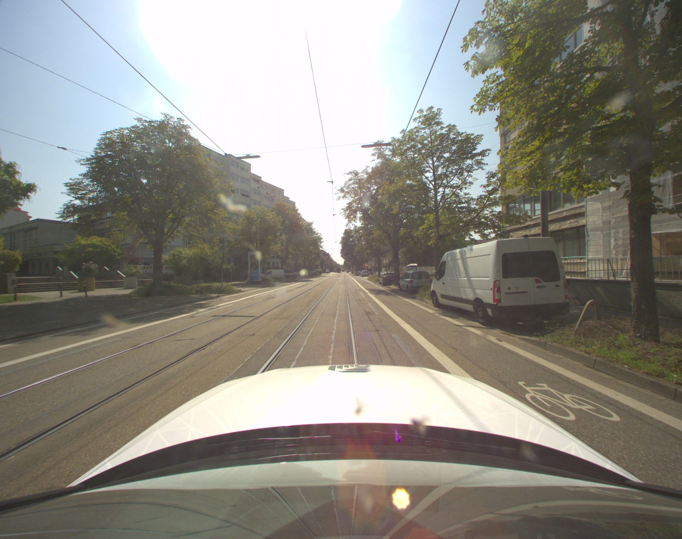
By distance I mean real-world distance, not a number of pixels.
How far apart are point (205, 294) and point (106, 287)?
1204 cm

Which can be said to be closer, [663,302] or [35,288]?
[663,302]

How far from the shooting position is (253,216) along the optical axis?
31975 mm

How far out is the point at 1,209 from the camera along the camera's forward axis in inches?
654

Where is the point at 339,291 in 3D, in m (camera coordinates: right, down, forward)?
(-0.49, 1.71, 18.92)

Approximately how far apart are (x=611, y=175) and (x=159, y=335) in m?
10.2

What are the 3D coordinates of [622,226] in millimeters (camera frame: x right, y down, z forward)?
(16484, -2448, 15205)

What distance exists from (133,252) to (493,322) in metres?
42.1

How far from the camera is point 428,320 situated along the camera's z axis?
8.03 metres

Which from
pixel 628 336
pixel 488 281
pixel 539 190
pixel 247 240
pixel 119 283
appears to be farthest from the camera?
pixel 247 240

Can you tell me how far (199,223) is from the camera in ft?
65.0

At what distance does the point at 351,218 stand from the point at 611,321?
2343cm

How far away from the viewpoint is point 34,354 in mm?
4843

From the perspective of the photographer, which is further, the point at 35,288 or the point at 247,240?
the point at 247,240

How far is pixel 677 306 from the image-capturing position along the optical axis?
694cm

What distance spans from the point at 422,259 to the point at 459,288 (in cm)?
4860

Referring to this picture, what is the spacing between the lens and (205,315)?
29.4 feet

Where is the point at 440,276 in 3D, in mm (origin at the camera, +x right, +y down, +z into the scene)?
(3980, 354, 10681)

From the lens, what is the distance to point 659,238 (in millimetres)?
14621

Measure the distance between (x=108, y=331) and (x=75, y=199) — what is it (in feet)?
40.8

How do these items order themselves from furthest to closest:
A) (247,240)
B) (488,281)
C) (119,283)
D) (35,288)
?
(247,240)
(119,283)
(35,288)
(488,281)

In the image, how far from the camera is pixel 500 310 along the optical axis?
22.3ft

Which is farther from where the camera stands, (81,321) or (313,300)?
(313,300)
